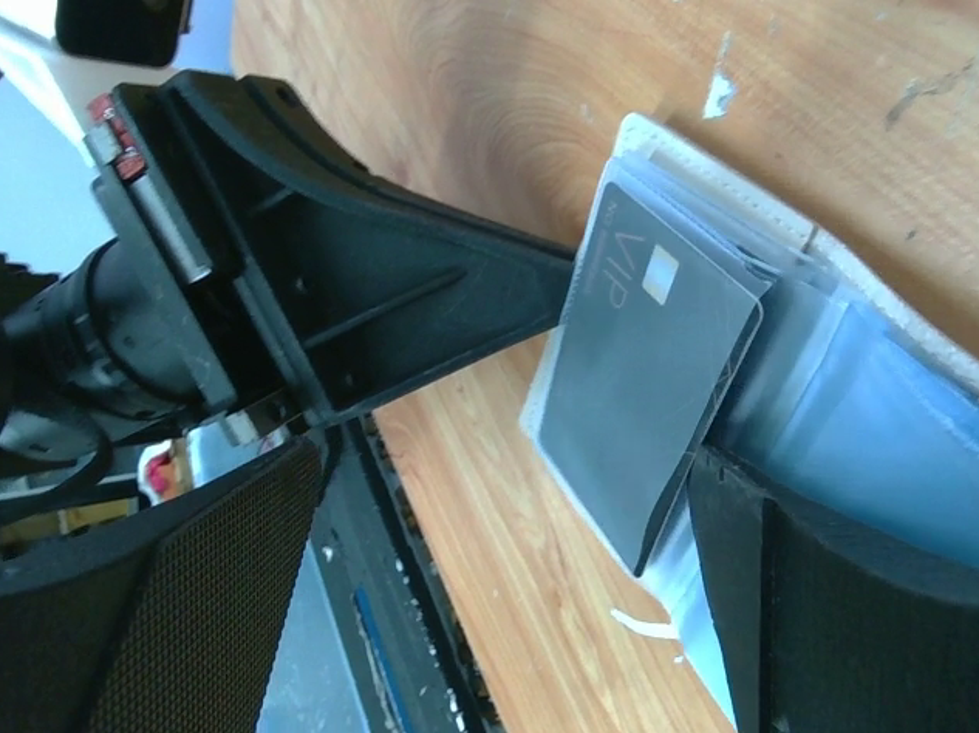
Depth estimate for the grey credit card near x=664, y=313, please.
=> around 5.6 in
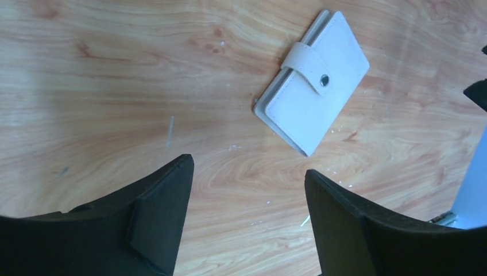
Depth estimate for the card holder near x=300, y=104, please.
=> around 7.9 in
